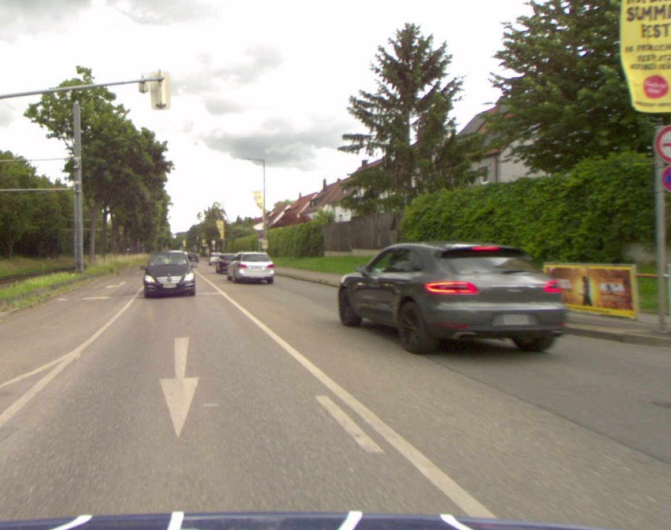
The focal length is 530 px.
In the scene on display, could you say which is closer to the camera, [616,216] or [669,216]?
[669,216]

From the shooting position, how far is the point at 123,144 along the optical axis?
3230cm

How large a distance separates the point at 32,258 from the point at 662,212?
226ft

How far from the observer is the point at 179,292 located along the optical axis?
1758cm

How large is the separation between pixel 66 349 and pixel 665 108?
11.8 m

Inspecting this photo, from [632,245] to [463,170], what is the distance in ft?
55.1

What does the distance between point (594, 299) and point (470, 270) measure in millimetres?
1198

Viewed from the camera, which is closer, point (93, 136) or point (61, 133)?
point (61, 133)

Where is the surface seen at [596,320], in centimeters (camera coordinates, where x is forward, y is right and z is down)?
(649, 250, 56)

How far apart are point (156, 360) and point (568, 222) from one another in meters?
13.6

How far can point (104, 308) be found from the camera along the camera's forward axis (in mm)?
14503

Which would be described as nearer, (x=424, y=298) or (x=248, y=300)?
(x=424, y=298)

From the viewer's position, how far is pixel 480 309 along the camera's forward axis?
6.67m

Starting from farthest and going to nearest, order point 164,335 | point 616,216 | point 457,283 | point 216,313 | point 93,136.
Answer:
point 93,136, point 616,216, point 216,313, point 164,335, point 457,283

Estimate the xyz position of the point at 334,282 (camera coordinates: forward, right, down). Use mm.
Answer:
(24238, -345, 791)

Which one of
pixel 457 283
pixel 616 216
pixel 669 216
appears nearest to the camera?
pixel 457 283

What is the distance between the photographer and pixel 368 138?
35.8 meters

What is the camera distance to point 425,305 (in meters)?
7.74

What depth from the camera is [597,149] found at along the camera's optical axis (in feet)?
64.5

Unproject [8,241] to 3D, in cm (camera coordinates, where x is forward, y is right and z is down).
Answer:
(5861, -4150, -291)

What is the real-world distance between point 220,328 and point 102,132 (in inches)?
1042

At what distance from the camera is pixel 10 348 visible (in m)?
8.22

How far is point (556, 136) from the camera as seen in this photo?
19403 millimetres
